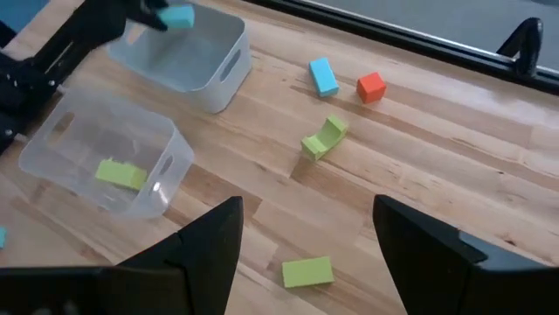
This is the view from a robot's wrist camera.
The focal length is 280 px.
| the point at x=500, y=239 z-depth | 351 millimeters |
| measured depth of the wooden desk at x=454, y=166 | 389 millimeters |
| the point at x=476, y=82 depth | 427 millimeters |
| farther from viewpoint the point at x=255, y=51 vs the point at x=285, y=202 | The point at x=255, y=51 |
